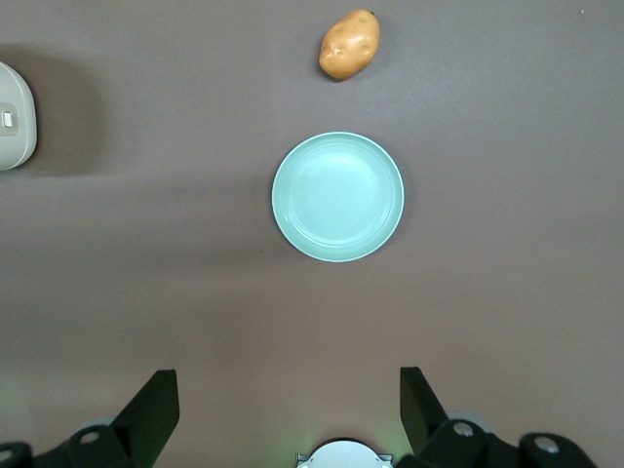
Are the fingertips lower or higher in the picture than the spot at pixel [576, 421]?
In the picture, the fingertips appear higher than the spot at pixel [576, 421].
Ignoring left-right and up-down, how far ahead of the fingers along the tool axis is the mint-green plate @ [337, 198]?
Roughly 43.8 cm ahead of the tips.
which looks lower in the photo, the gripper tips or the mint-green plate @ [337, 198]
In the photo, the gripper tips appear lower than the mint-green plate @ [337, 198].
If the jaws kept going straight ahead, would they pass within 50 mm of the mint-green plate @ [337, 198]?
no
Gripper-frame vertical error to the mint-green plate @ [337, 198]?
The gripper should go 5.4 cm up.
